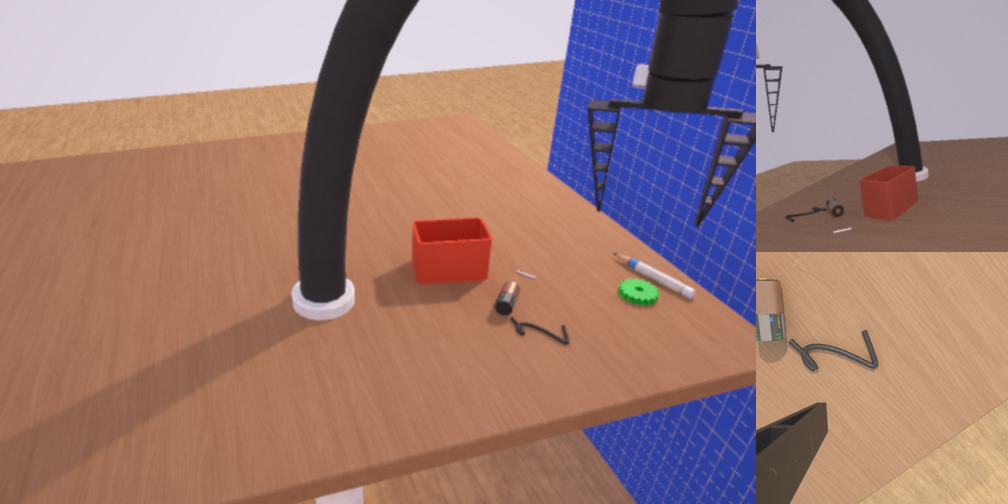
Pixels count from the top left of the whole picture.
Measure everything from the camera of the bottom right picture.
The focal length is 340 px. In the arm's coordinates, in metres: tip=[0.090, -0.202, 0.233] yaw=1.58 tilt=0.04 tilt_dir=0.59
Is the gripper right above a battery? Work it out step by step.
Battery: pixel (766, 309)
Where the gripper would land: (933, 332)
Offset right in the picture ≈ -0.140 m
Offset up in the picture ≈ 0.022 m
Picture right, in the arm's axes = (cos(yaw), sin(yaw)) = (cos(1.58), sin(1.58)) = (-0.009, 1.000)
Picture up, in the arm's axes = (-sin(yaw), cos(yaw)) = (-1.000, -0.009)
Move = offset right · picture right + offset up · picture up = -0.140 · (-0.009, 1.000) + 0.022 · (-1.000, -0.009) = (-0.021, -0.140) m
New position = tip + move = (0.090, -0.202) + (-0.021, -0.140) = (0.069, -0.342) m
Distance to move = √((-0.021)² + (-0.140)²) = 0.142 m
Lined up (within 0.02 m)? 0.142 ≥ 0.02, so no
